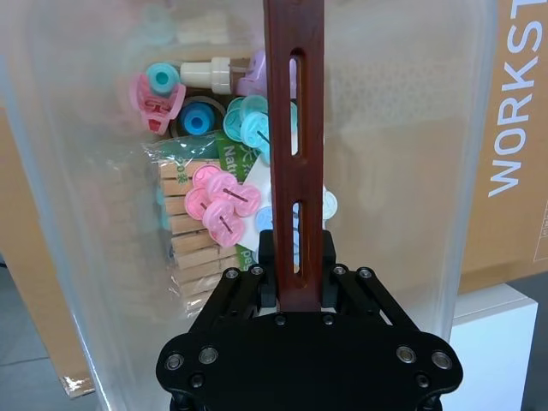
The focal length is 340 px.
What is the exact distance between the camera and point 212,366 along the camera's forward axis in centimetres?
10.6

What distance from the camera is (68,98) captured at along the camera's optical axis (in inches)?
9.94

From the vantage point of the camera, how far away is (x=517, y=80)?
333 millimetres

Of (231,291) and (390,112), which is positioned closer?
(231,291)

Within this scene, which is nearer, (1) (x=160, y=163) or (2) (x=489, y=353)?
(1) (x=160, y=163)

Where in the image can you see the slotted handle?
(294, 128)

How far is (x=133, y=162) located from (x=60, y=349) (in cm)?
19.9

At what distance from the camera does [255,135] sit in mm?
245

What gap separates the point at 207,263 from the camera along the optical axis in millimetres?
314

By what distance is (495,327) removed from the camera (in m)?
0.396

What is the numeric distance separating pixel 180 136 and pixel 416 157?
22.9 cm

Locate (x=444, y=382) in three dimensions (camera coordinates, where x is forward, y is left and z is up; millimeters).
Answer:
(99, -51, -53)

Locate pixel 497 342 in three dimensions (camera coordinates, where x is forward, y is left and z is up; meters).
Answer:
(0.406, -0.274, -0.167)

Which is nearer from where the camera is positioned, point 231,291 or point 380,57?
point 231,291

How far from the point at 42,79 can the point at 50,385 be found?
972 mm

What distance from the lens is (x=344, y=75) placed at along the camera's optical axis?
29.7 centimetres

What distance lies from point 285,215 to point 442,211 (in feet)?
0.931

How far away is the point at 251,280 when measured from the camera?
0.151 meters
